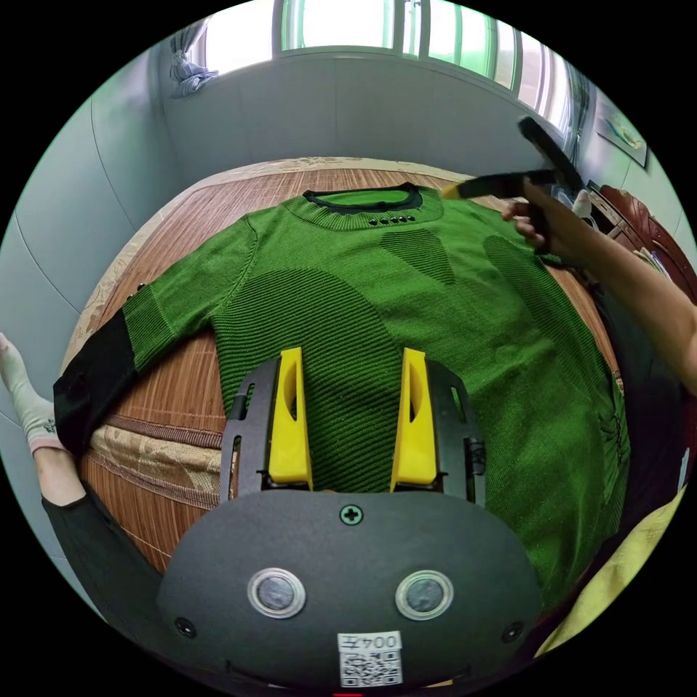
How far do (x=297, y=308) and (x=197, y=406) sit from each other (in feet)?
0.44

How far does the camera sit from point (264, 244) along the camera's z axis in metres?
0.25

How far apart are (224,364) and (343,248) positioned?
19.4 cm

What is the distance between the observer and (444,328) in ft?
0.62

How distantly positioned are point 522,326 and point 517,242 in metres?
0.25

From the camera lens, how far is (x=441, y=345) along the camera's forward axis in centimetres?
17.9

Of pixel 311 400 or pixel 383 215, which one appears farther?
pixel 383 215

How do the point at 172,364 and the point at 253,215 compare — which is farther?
the point at 253,215

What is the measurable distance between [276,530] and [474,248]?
37.3cm

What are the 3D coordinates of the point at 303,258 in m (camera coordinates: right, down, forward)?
(-0.055, -0.110, 0.236)

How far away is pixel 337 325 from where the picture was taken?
0.19 meters

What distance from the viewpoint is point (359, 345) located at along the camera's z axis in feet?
0.58

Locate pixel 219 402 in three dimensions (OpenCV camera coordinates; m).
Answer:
(-0.114, 0.047, 0.156)

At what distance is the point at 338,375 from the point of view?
0.16 m

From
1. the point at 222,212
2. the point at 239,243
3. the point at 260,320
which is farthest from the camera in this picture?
the point at 222,212

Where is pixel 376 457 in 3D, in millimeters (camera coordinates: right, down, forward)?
(20, 77, 132)

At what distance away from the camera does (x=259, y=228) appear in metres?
0.27

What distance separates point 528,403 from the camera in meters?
0.15

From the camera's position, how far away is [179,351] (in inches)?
6.97

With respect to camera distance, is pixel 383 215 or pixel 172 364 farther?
pixel 383 215

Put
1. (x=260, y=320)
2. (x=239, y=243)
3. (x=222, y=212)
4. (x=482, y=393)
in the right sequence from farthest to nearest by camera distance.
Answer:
(x=222, y=212) > (x=239, y=243) > (x=260, y=320) > (x=482, y=393)

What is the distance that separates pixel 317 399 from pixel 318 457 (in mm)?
44

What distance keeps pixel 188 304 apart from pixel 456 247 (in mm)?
370
